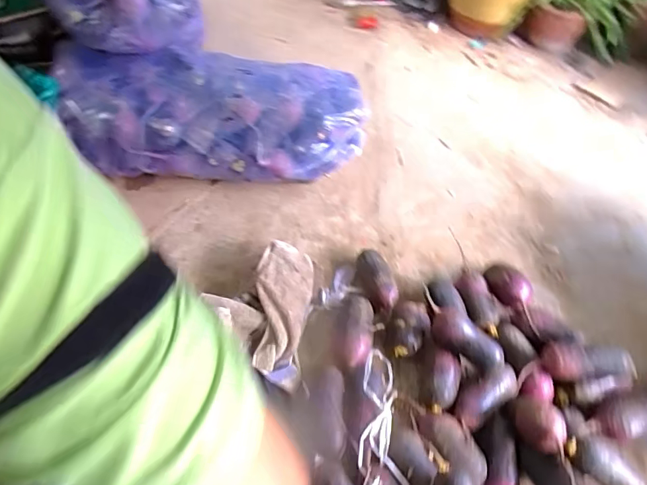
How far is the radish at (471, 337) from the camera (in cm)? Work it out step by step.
Opposite edges: (433, 317), (503, 364)
Actual size ~ 13.3 cm
Size in the image = sqrt((503 - 433)**2 + (364 - 317)**2) = 84 px
Focal length ~ 450 px
Distance from the camera = focal length * actual size / size in the image = 450 * 13.3 / 84 = 71.2 cm
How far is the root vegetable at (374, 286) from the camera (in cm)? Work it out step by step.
Opposite edges: (360, 252), (393, 306)
Actual size ~ 12.0 cm
Size in the image = sqrt((393 - 360)**2 + (306 - 252)**2) = 63 px
Distance from the camera = focal length * actual size / size in the image = 450 * 12.0 / 63 = 85.7 cm
